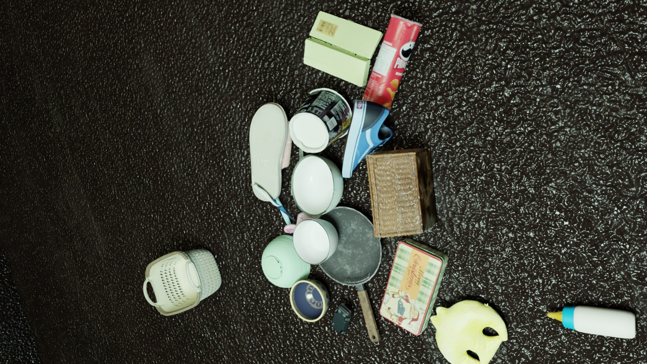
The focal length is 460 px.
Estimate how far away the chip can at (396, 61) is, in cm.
103.6
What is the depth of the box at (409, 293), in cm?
108.6
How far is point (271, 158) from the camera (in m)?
1.231
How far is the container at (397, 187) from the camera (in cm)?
103.2
